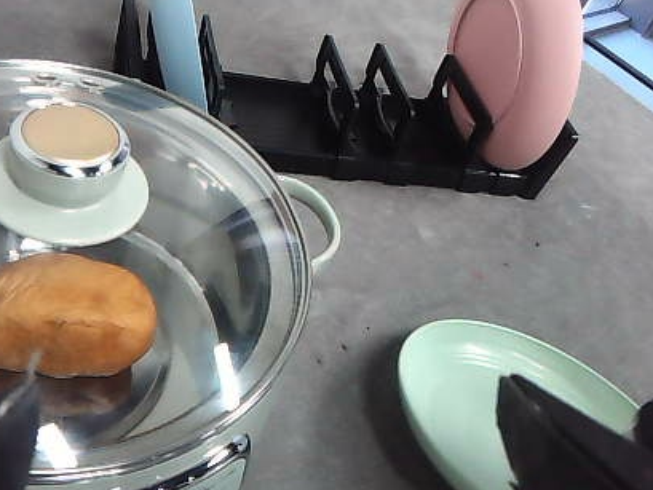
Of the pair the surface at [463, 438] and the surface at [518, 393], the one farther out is the surface at [463, 438].
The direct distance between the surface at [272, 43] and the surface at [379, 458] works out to 472 mm.
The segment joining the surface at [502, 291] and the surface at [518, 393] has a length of 509 mm.
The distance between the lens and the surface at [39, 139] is 282 mm.
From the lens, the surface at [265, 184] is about 406 mm away.
